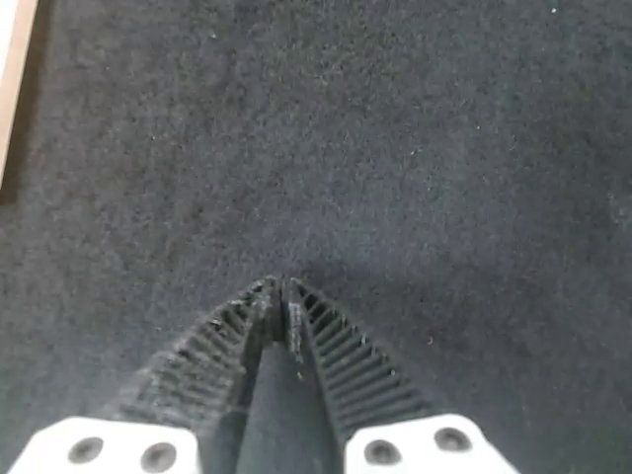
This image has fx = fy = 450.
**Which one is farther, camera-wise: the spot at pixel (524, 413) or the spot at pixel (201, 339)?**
spot at pixel (524, 413)

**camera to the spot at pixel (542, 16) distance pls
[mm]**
144

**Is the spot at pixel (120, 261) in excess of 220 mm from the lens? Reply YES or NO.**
NO.

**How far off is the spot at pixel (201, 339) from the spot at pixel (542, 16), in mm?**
143

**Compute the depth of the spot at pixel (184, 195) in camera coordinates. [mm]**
137

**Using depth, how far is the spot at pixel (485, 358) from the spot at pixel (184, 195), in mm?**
105

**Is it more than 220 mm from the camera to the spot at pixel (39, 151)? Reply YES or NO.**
NO.

